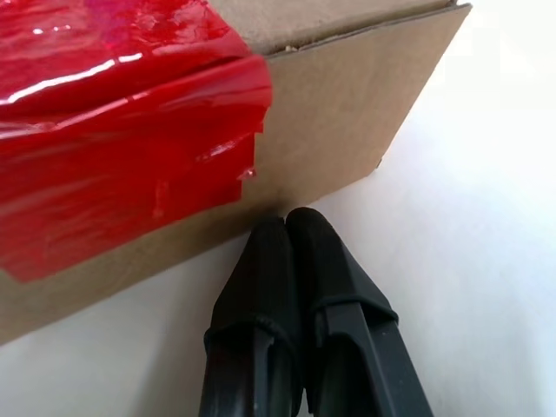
Quick one: depth of the spot at column 266, row 146? Roughly is fine.
Answer: Around 7 centimetres.
How far does the camera sit from the spot at column 381, row 20? Roughly is fine.
Answer: I'd say 6 centimetres.
Give me the difference in range between the spot at column 335, row 186 and the spot at column 239, row 166, the first being farther. Roughly is fine.
Answer: I'd say 4 centimetres.
Distance of the spot at column 352, row 124 from the lens? Roughly is fine.
Answer: About 8 centimetres.
